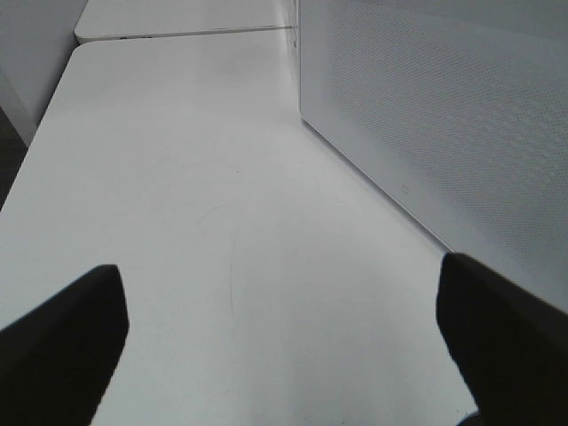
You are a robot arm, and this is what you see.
How far from the camera would you say the surface at [230, 141] is? Estimated at 538 millimetres.
Is the distance from the camera to the surface at [153, 182] smaller than the distance from the camera to the surface at [331, 367]? Return a boolean. False
From where the camera stands, is the surface at [115, 230] or the surface at [128, 347] closer? The closer one is the surface at [128, 347].
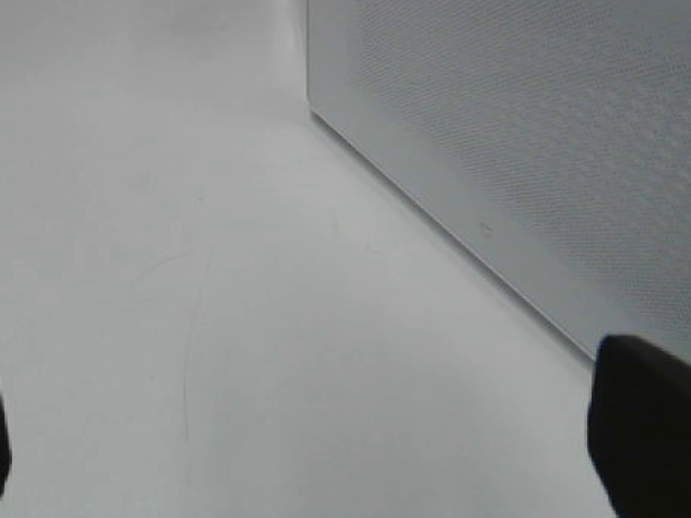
How far from the camera would you say the surface at [477, 509] is? Estimated at 364 millimetres.
Is the distance from the camera to the surface at [65, 479] smaller than the distance from the camera to the surface at [237, 70]? Return a boolean. True
From where the camera stands, is the surface at [666, 404] or the surface at [485, 253] closer? The closer one is the surface at [666, 404].
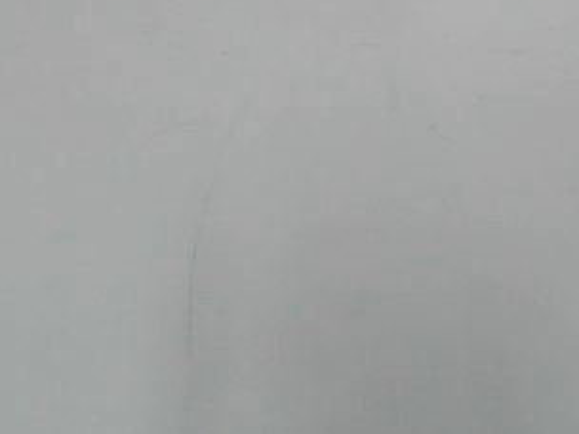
How far from the camera would you say the surface at [395, 343] is? Estimated at 395 millimetres.
Is the distance from the camera to the surface at [183, 23] smaller than the distance from the camera to the surface at [185, 294]? Return a boolean. False
From where the camera stands, is the surface at [195, 419] or the surface at [499, 23] closer? The closer one is the surface at [195, 419].
